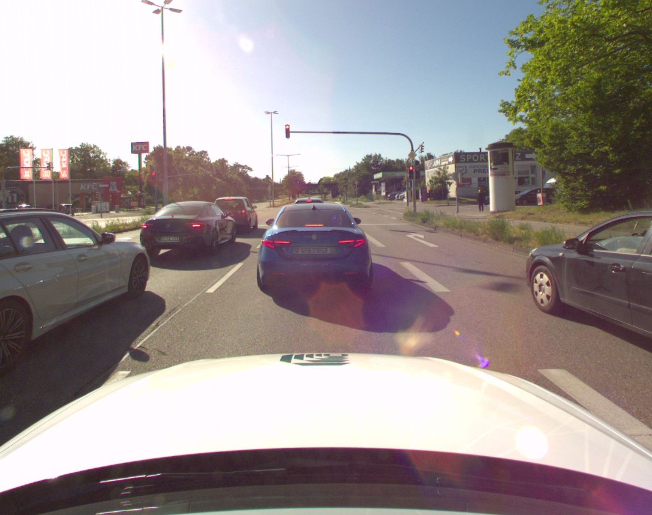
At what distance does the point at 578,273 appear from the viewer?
492cm

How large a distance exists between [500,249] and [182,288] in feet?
29.0

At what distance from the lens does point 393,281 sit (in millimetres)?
7647

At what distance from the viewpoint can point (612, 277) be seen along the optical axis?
14.2 feet

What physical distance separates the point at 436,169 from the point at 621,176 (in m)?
50.8

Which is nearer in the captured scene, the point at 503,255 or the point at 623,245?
the point at 623,245

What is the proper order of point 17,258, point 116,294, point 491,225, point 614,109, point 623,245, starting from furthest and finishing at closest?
point 614,109 > point 491,225 > point 116,294 > point 623,245 > point 17,258

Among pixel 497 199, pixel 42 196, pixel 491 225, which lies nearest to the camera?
pixel 491 225

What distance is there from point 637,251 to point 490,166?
21.7m

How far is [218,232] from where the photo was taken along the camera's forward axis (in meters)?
11.7

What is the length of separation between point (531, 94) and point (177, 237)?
13739 millimetres

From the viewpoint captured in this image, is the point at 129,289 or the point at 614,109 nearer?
the point at 129,289

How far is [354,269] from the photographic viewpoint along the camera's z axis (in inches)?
249

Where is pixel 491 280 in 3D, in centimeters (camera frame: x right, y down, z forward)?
(294, 37, 776)

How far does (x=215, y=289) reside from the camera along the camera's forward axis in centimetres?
702

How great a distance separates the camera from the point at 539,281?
19.0 ft

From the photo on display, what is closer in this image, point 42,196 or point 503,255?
point 503,255

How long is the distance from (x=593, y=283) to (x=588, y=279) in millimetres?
59

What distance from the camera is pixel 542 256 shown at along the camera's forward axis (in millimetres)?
5689

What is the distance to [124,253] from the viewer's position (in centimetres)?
599

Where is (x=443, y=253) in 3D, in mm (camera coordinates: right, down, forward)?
(3067, -144, 11149)

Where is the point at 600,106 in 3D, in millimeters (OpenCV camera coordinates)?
(10140, -5536, 15202)

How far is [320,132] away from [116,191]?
63.8 metres
